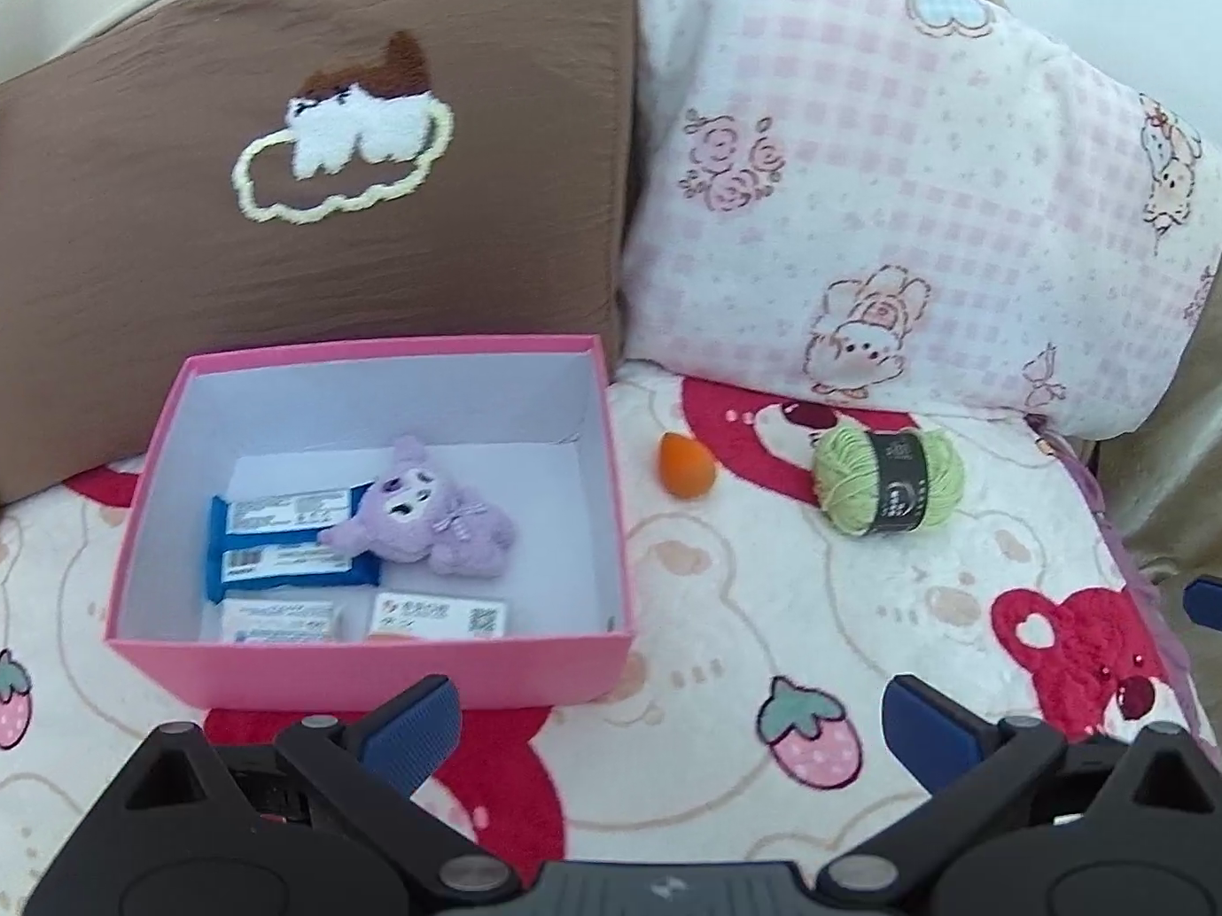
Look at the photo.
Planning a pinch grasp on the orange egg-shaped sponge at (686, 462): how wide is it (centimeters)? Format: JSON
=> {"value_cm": 4.5}
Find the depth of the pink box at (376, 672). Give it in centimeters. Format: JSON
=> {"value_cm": 30.8}
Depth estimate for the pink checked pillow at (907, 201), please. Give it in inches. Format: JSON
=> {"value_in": 17.3}
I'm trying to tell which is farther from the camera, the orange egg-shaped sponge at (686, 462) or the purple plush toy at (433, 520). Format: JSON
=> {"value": "orange egg-shaped sponge"}
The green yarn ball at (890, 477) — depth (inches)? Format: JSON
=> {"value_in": 17.9}
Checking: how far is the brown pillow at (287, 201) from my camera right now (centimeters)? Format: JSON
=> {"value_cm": 34.1}
